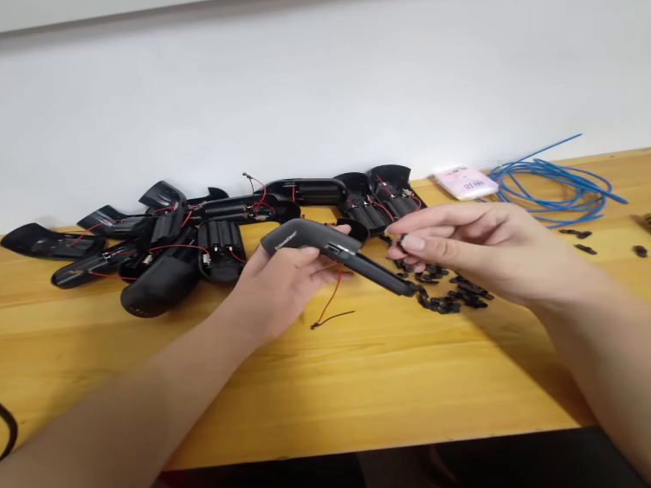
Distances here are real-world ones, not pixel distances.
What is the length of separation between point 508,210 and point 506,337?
17.9 cm

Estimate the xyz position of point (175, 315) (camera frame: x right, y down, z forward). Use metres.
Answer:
(-0.179, 0.112, 0.311)

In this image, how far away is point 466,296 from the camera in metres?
0.323

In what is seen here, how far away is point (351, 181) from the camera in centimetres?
41.6

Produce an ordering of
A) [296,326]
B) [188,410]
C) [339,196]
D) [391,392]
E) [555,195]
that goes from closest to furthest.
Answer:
1. [188,410]
2. [391,392]
3. [296,326]
4. [339,196]
5. [555,195]

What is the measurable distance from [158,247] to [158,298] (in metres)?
0.087

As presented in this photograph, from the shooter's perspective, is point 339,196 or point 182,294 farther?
point 339,196

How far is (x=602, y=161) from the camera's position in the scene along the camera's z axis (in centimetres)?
49.4

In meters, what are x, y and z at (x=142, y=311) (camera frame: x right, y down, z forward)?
(-0.195, 0.095, 0.274)

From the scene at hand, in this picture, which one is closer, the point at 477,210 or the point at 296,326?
the point at 477,210

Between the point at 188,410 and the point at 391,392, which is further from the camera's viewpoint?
the point at 391,392

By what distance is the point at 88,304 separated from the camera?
1.002ft

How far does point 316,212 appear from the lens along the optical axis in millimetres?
420

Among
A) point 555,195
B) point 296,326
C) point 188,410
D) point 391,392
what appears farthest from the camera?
point 555,195

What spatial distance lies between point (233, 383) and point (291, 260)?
0.177 m

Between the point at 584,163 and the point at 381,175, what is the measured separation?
32.4cm

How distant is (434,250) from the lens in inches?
7.96

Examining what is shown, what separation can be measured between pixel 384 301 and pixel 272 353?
13.9 cm

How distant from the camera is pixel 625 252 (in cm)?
37.1

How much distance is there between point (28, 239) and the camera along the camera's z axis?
35.8 centimetres

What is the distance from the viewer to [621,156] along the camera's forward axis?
0.502m

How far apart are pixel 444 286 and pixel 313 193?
0.737 ft

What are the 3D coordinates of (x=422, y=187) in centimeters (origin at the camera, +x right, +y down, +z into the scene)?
(15.1, -12.1, 46.2)
